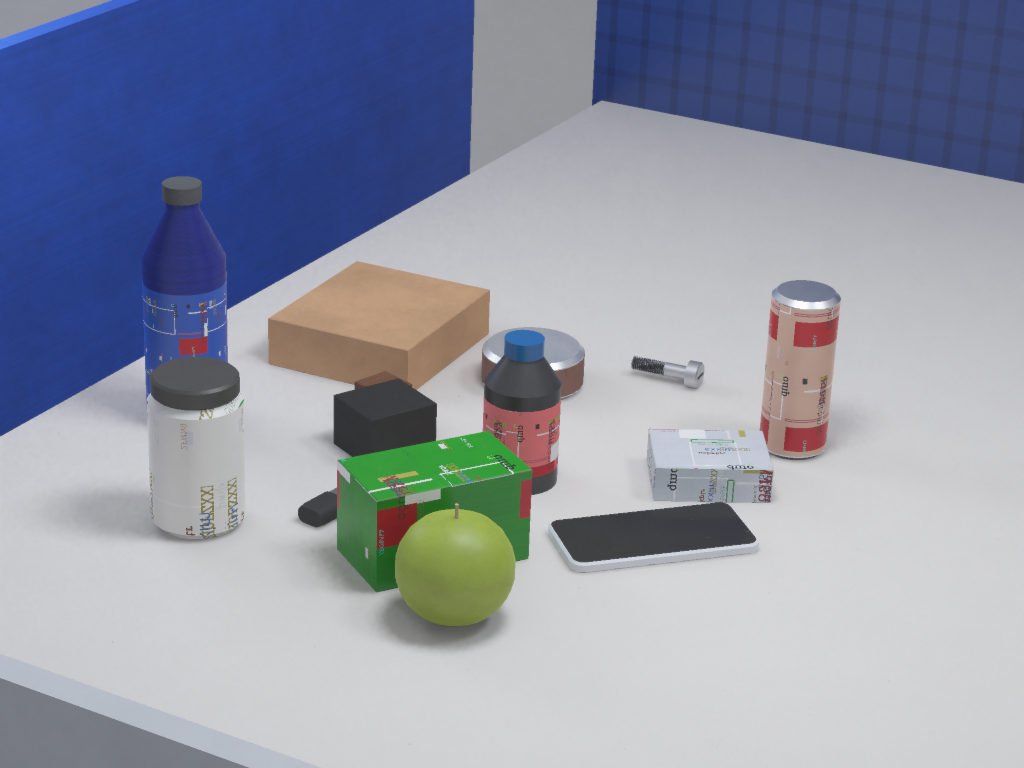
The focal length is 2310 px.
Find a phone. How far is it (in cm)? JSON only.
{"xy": [652, 537], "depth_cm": 166.7}
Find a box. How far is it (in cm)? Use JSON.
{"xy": [378, 325], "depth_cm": 191.5}
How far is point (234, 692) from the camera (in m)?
1.476
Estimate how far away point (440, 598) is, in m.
1.522
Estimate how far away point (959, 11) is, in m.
2.393
